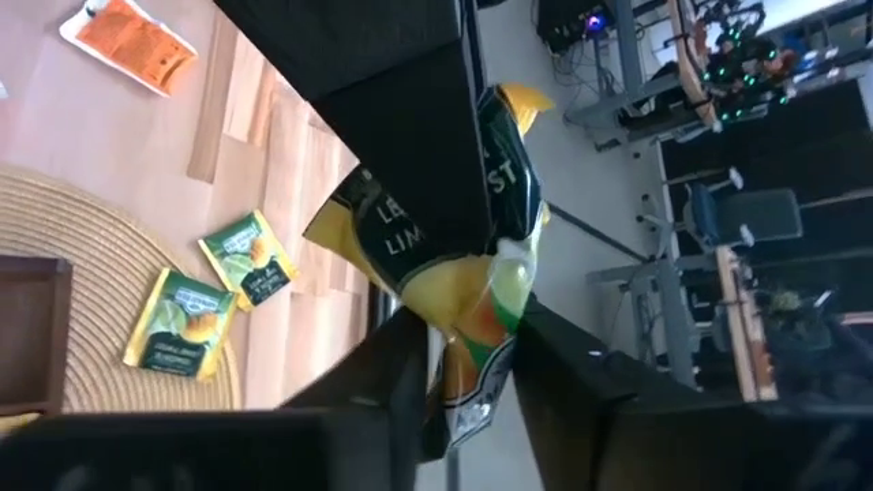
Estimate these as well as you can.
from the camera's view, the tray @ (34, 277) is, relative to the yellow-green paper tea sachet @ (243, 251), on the left.
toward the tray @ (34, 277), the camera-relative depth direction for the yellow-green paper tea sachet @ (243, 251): closer
